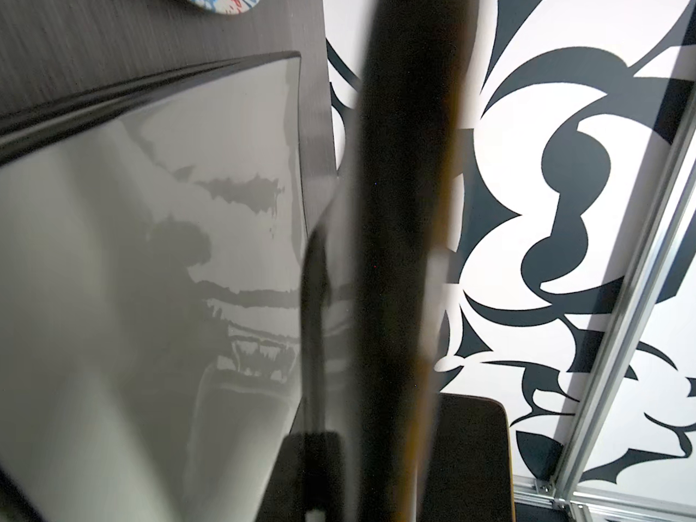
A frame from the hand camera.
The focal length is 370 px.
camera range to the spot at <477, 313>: 622 millimetres
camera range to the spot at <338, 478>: 71 millimetres
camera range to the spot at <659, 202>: 465 millimetres
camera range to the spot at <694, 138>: 407 millimetres
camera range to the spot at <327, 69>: 412 millimetres
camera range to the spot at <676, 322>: 562 millimetres
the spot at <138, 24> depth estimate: 136 millimetres
